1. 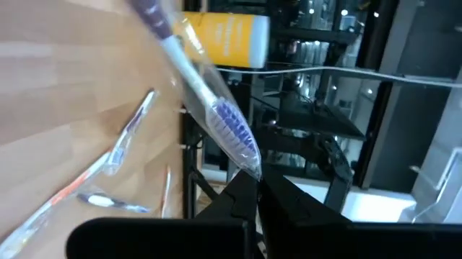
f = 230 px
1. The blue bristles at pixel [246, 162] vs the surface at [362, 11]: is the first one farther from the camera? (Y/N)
N.
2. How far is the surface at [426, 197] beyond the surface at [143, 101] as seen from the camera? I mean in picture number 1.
Around 2.557 meters.
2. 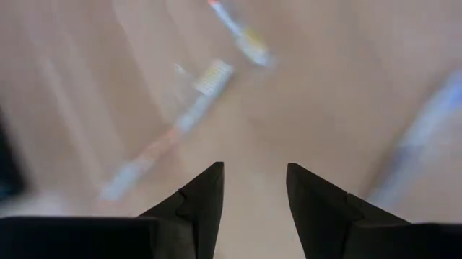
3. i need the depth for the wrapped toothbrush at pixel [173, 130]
Around 0.211 meters.
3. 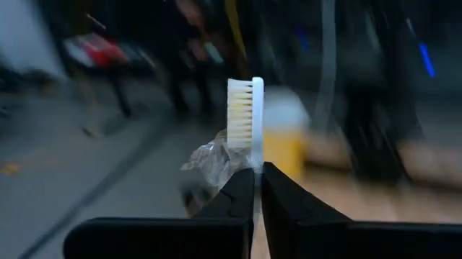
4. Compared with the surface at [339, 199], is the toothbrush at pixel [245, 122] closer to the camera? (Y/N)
Y.
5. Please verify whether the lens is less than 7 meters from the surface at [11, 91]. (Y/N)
Y.
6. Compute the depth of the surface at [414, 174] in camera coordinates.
Around 0.536 meters.
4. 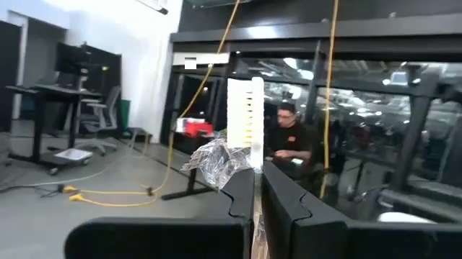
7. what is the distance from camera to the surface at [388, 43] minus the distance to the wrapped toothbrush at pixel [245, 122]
Around 2.604 meters.
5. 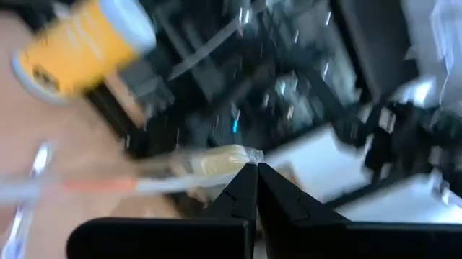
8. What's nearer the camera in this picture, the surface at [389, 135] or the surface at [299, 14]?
The surface at [389, 135].
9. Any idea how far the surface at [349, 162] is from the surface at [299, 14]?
Around 2.129 meters.
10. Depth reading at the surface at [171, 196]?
Around 0.604 meters.
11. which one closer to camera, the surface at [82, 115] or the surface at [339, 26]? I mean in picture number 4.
The surface at [339, 26].
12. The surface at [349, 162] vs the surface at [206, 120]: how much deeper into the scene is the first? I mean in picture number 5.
Around 2.713 meters.
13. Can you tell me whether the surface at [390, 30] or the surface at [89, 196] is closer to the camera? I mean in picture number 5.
The surface at [89, 196].
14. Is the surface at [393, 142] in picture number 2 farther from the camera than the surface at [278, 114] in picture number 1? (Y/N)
N.
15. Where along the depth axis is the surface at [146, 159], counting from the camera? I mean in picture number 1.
Around 0.491 meters.
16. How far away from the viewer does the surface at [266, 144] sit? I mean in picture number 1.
Around 0.645 meters.
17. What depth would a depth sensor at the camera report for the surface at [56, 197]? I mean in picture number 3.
Around 1.717 meters.
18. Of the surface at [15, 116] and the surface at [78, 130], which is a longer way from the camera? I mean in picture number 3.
The surface at [15, 116].
